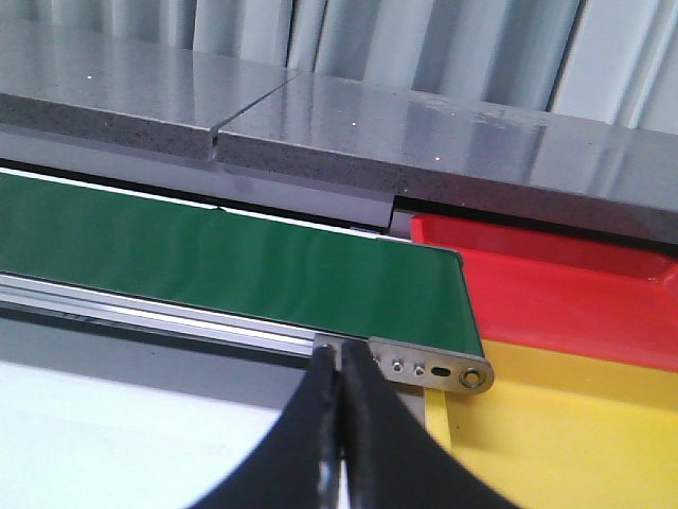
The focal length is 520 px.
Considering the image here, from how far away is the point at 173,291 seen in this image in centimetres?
34.9

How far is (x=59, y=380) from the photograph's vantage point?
36.2cm

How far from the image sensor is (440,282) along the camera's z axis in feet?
1.342

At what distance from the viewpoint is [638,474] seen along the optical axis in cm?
34.4

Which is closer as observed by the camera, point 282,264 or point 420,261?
point 282,264

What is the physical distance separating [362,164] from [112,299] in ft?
1.144

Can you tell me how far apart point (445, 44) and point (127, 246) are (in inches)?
37.02

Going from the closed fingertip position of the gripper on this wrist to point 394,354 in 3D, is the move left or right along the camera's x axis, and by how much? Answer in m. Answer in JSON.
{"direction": "right", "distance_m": 0.032}

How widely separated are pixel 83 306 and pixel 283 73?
81.4 centimetres

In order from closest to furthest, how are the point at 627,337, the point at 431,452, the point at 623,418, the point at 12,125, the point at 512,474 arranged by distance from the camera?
the point at 431,452
the point at 512,474
the point at 623,418
the point at 627,337
the point at 12,125

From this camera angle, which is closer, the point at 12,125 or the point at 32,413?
the point at 32,413

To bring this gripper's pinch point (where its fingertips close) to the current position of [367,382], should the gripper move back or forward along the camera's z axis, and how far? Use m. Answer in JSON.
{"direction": "back", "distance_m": 0.023}

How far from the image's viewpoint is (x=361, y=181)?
24.49 inches

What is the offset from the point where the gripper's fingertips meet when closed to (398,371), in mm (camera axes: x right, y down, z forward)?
(35, 49, 211)

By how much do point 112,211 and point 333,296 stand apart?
21.5 centimetres

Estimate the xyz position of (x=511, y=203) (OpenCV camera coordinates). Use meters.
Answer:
(0.195, -0.047, 0.602)

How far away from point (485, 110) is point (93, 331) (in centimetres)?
84.3

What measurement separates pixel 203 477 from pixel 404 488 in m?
0.280

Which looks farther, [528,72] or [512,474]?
[528,72]

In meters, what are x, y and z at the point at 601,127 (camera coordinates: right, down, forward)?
(0.511, -0.229, 1.036)

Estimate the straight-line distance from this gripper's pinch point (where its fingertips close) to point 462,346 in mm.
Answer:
233

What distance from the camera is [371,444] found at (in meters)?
0.076

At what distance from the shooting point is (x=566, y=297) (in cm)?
56.2

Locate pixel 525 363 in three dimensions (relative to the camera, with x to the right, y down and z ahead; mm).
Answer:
(144, 94, 411)

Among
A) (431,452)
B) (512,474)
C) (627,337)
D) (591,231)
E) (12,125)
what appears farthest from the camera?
(12,125)

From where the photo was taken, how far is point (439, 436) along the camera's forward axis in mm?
316

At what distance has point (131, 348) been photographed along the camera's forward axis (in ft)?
1.321
